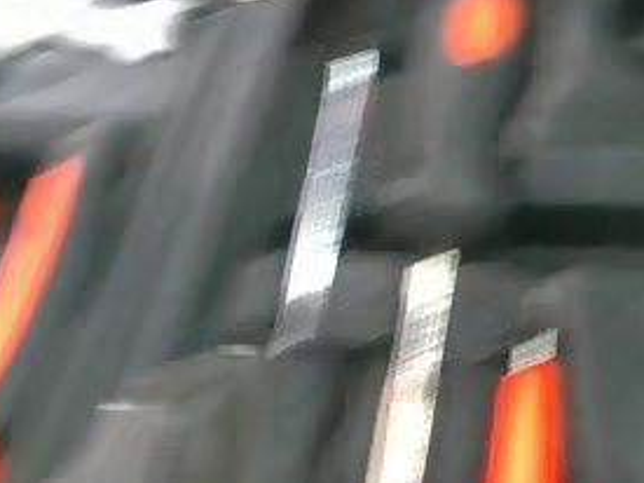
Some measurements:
[INFO] range to the point at (380, 12): 24.1 centimetres
[INFO] Euclidean the point at (218, 169)–the point at (570, 195): 7.1 centimetres
[INFO] depth of the point at (218, 169): 19.3 centimetres
[INFO] distance between the point at (36, 296) and the point at (228, 179): 4.4 centimetres
[INFO] estimated depth of the point at (570, 195): 18.2 centimetres
[INFO] the point at (380, 12)–the point at (104, 249) distance: 10.1 centimetres
[INFO] the point at (104, 249) distance from viewpoint: 18.2 centimetres
